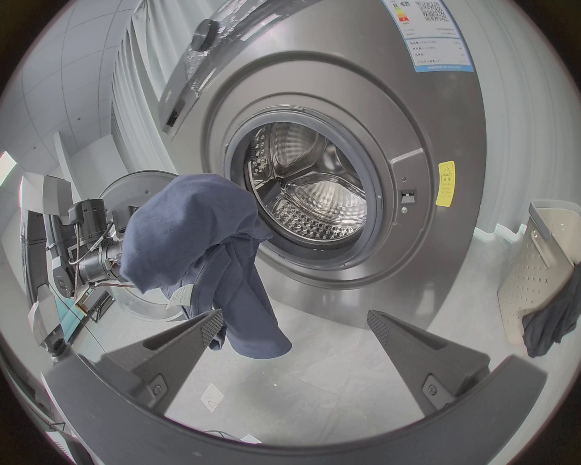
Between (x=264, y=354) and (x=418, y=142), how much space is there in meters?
0.419

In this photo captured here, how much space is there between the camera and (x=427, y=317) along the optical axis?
26.4 cm

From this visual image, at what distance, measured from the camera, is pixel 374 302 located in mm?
326

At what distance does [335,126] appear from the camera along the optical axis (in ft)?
0.539

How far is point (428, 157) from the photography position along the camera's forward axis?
12.8 cm

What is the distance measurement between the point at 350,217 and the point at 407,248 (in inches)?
13.88

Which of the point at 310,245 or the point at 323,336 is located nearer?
the point at 310,245

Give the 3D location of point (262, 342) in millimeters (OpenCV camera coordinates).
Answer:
(-53, 209, 262)

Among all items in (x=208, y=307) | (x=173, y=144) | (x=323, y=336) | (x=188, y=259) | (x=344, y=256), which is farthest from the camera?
(x=323, y=336)

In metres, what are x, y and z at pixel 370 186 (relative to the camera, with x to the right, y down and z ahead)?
(0.105, -0.060, 0.188)

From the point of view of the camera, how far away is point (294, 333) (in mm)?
536

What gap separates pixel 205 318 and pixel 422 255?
0.279m

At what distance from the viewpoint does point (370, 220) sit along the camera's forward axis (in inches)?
8.60

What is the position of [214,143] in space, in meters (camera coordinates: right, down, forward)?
(-0.159, -0.186, 0.283)

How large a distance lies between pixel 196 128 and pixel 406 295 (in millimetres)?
554

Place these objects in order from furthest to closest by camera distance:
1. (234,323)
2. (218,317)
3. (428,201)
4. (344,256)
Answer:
(344,256), (234,323), (428,201), (218,317)

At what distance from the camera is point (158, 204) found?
12.1 cm

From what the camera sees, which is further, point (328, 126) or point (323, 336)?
point (323, 336)

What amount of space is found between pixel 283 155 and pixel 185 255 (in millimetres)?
544

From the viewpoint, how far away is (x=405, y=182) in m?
0.162

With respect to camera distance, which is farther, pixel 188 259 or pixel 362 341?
pixel 362 341

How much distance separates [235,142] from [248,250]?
194 mm

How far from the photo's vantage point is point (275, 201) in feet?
1.989
